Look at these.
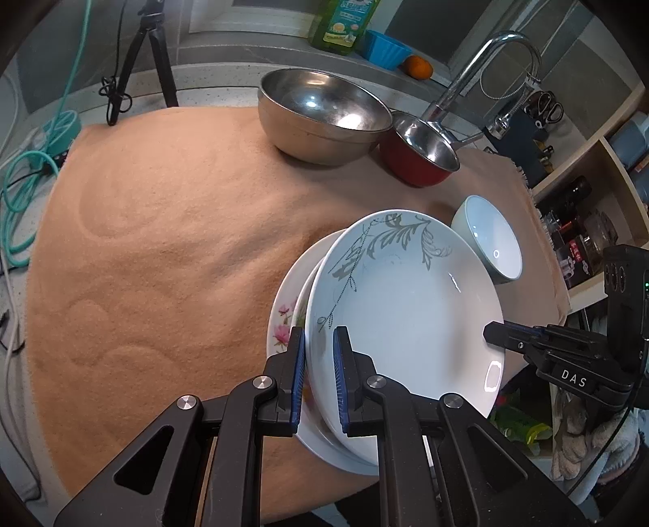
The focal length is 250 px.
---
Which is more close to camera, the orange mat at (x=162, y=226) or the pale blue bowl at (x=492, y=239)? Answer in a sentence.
The orange mat is in front.
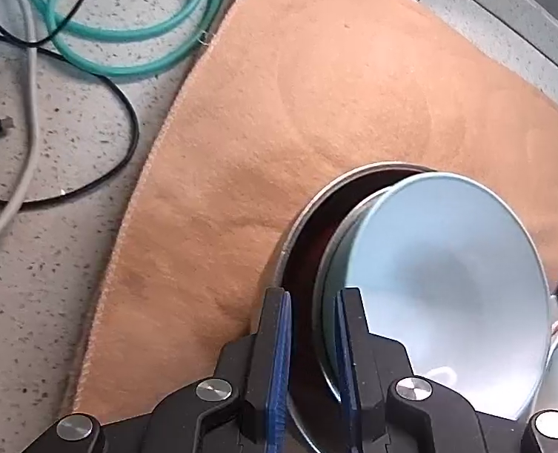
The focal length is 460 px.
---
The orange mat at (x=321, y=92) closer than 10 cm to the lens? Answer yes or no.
No.
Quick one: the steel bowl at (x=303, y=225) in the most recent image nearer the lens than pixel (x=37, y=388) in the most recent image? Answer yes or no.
Yes.
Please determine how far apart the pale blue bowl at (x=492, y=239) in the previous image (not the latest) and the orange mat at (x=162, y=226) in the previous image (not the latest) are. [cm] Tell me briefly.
About 36.1 cm, straight-line.
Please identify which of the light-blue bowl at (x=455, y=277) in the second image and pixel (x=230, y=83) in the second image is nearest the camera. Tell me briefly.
the light-blue bowl at (x=455, y=277) in the second image
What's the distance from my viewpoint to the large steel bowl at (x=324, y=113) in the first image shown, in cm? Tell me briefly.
Somewhere near 25.2 cm.
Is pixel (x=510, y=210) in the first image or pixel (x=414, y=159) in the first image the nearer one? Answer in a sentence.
I'd say pixel (x=414, y=159) in the first image.
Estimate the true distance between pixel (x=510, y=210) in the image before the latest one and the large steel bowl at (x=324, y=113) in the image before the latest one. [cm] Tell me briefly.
roughly 43.0 cm
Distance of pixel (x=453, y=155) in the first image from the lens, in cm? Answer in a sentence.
Pixel (x=453, y=155) in the first image sits about 27.6 cm away.
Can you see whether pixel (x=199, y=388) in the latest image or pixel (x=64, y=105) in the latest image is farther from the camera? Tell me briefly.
Pixel (x=64, y=105) in the latest image.
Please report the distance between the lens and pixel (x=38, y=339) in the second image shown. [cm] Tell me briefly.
About 20.6 cm from the camera.
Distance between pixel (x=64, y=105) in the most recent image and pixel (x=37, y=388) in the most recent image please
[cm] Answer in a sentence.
I get 16.0 cm.
